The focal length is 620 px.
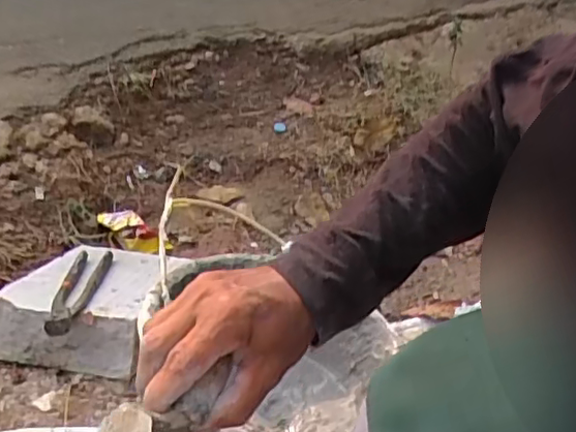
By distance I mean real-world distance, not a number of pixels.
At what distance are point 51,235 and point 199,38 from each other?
737mm

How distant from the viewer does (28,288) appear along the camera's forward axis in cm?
82.9

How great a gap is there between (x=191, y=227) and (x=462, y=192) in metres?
0.763

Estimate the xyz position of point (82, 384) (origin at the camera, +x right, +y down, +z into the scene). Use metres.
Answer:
(-0.245, 0.202, 0.762)

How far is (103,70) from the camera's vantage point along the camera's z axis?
1370mm

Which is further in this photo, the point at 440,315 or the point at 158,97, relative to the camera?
the point at 158,97

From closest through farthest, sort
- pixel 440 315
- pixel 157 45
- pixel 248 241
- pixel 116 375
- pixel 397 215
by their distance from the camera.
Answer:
1. pixel 397 215
2. pixel 116 375
3. pixel 440 315
4. pixel 248 241
5. pixel 157 45

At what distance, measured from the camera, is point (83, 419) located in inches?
28.21

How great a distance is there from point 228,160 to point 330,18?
26.10 inches

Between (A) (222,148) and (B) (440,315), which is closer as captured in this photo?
(B) (440,315)

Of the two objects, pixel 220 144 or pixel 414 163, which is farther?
pixel 220 144

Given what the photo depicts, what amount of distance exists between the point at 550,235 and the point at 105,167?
1.041 metres

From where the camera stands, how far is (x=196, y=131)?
1362 millimetres

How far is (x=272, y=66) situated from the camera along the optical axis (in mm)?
1552

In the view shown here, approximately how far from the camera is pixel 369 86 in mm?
1533

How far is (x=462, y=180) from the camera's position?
1.347ft

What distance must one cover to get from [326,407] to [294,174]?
674mm

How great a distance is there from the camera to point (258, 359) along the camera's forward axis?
36.9cm

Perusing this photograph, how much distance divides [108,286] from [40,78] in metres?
0.652

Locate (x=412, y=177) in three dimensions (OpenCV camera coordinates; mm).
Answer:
(84, -26, 418)

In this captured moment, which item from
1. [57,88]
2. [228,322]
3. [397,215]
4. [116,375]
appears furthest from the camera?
[57,88]

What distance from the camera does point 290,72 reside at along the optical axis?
156.9 centimetres

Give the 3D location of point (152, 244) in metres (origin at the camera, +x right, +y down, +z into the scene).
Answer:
(-0.215, 0.045, 1.009)
